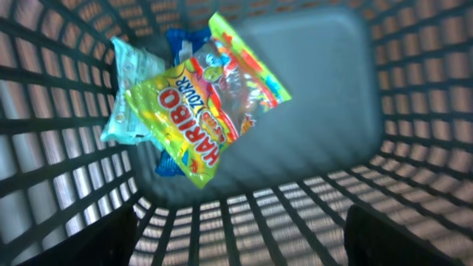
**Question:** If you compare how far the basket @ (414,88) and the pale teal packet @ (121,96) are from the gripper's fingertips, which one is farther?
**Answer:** the basket

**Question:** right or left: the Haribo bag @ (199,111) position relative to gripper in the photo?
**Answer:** left

